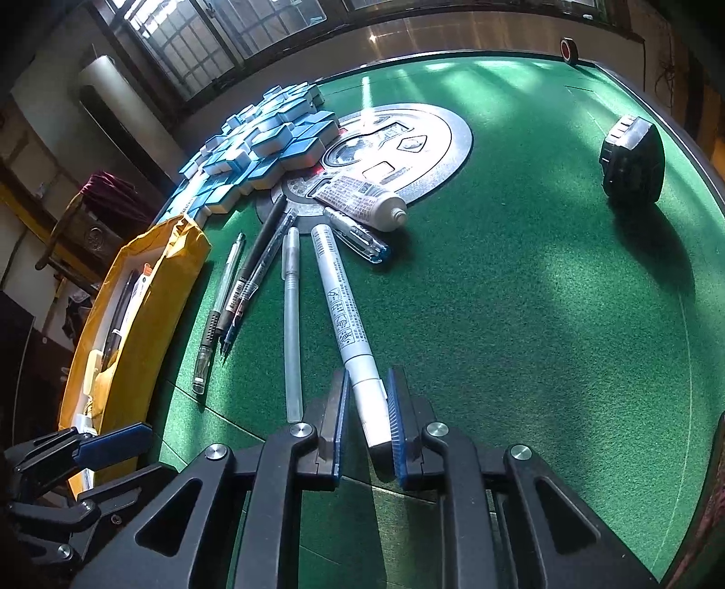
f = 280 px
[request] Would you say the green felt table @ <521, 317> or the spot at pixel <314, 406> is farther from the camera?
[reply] The green felt table @ <521, 317> is the more distant one.
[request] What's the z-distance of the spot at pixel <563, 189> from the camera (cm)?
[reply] It's roughly 14.6 cm from the lens.
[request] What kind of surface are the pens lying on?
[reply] A green felt-like tabletop
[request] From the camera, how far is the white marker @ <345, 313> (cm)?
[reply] It's 14.3 cm away.
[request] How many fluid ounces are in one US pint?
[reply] There are 16 US fluid ounces in one US pint.
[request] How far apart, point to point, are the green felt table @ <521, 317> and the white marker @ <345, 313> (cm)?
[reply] 9.0 cm
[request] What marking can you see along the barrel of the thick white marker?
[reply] Dark printed text
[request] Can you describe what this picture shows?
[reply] A gripper's jaws are at a white marker on a green table, with pens, a white tube, a yellow pouch and a pile of blue-and-white tiles nearby.
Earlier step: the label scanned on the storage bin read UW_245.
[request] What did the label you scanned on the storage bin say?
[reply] UW_245
